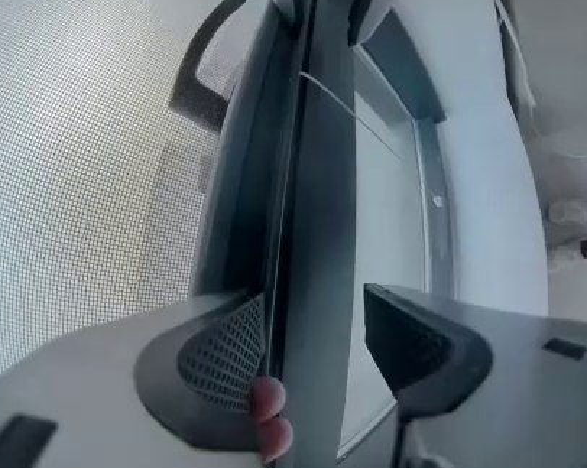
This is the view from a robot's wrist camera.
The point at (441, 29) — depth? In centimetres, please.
From the lens, the point at (441, 29) is about 32.4 centimetres away.
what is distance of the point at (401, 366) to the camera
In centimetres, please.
The point at (401, 366) sits 7.0 centimetres from the camera.
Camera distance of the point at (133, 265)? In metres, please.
The depth of the point at (133, 265) is 0.128 metres.
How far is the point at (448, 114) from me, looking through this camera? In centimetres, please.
In camera coordinates, the point at (448, 114) has a depth of 64.3 centimetres.
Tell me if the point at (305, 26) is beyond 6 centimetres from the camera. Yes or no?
Yes
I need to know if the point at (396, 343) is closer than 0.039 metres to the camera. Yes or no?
No
